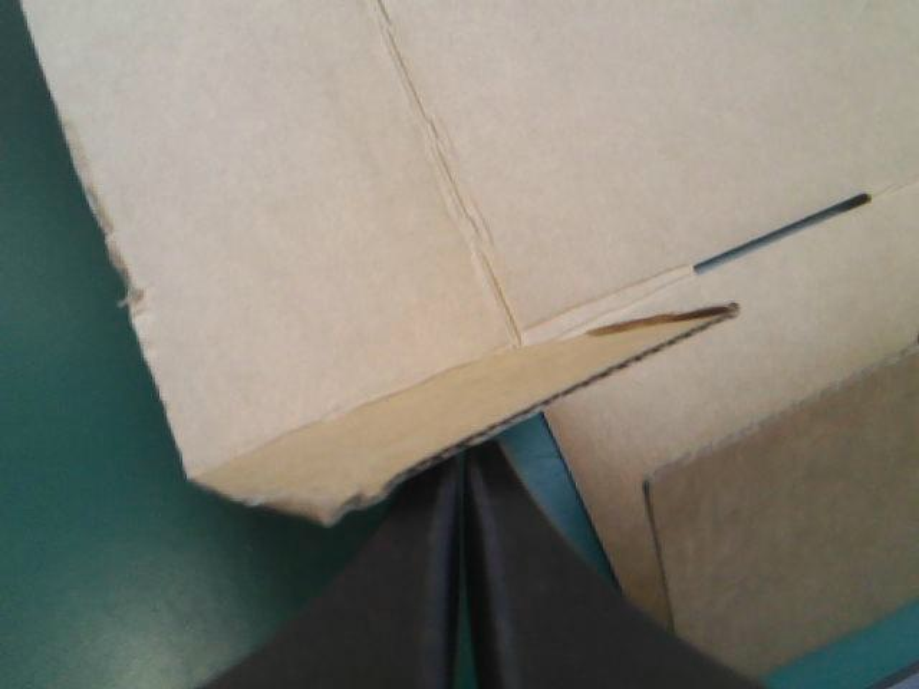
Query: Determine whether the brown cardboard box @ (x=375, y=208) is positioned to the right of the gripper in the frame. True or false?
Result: false
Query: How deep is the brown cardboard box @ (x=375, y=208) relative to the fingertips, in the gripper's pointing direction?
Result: Roughly 11.1 cm ahead of the tips.
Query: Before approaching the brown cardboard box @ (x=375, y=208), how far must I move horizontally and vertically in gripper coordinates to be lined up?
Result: It's 2.4 cm to the left and 2.4 cm up.
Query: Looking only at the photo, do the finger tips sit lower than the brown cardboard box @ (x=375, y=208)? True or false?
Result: True.
